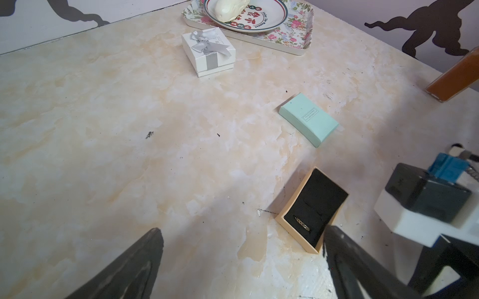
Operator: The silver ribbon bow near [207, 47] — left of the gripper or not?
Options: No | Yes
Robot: Yes
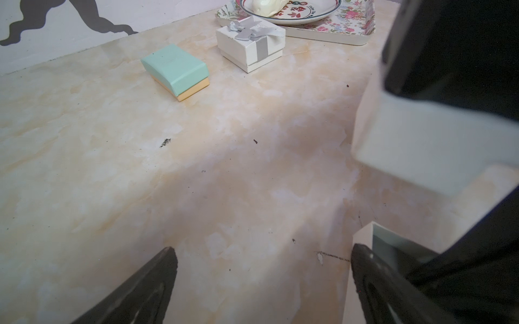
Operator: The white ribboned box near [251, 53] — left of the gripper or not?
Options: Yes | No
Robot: Yes
